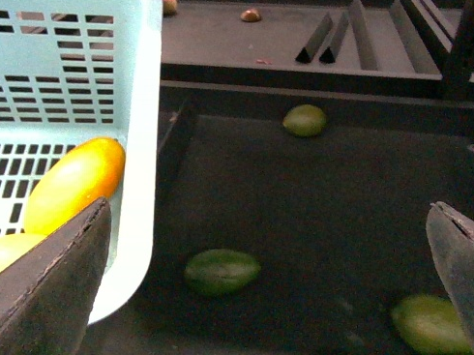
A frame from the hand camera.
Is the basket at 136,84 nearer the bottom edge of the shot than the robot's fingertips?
no

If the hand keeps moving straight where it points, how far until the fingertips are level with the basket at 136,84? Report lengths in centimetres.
18.3 cm

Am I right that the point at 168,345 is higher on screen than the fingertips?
no

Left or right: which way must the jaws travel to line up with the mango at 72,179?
left

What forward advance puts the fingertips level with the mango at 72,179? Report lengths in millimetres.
200 mm

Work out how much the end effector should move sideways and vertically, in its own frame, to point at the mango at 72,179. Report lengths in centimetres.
left by 15.8 cm, then down by 14.4 cm

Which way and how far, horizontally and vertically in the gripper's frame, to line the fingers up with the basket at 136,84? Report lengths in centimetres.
left by 8.2 cm, then down by 4.4 cm

